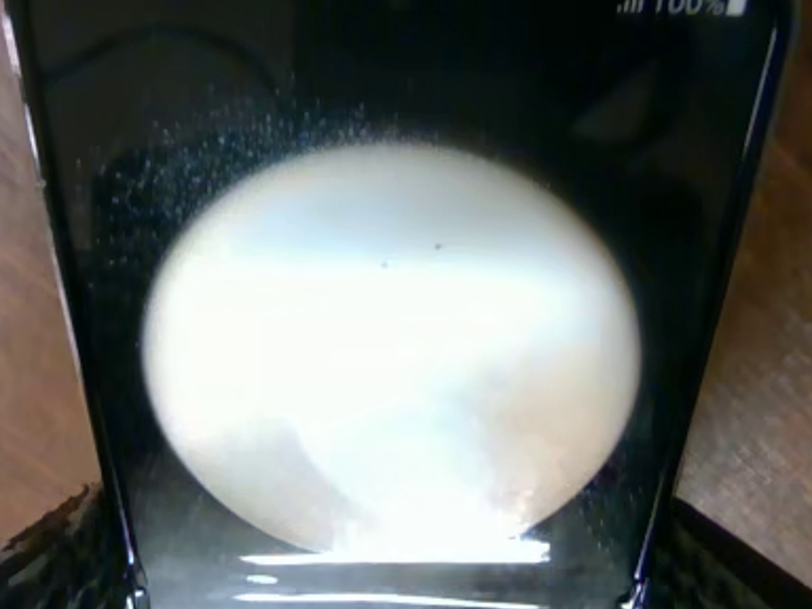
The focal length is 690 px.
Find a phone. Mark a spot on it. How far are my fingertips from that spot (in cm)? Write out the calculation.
Where the fingertips would meet: at (391, 533), depth ≈ 9.5 cm
Phone: at (400, 121), depth ≈ 6.4 cm
Forward = object depth - fingertip depth = 6.4 - 9.5 = -3.1 cm
Right of the fingertips ≈ 0.1 cm
Down from the fingertips ≈ -4.9 cm
Total distance = sqrt(forward^2 + right^2 + down^2) = sqrt((-3.1)^2 + 0.1^2 + (-4.9)^2) = 5.8 cm
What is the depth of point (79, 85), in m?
0.063
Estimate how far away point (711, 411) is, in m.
0.093
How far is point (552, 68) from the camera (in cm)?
6.2
